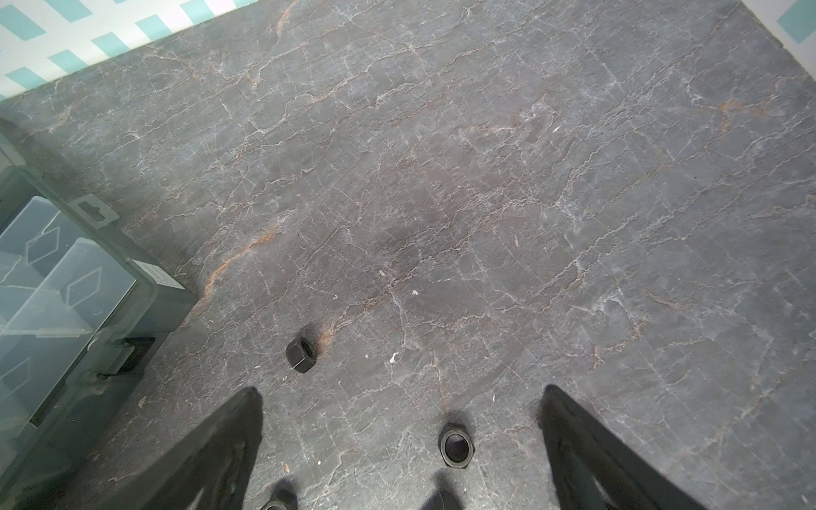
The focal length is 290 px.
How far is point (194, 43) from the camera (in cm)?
32.9
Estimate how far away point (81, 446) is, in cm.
20.9
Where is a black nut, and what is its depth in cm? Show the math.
Position in the image: (301, 358)
Opposite edges: (291, 342), (310, 368)
Size in pixels = √((310 − 291)² + (368 − 342)²) = 32 px
Actual size ≈ 2.2 cm
Distance = focal length × actual size ÷ size in pixels = 290 × 2.2 ÷ 32 = 19.9 cm
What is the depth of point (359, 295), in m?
0.224
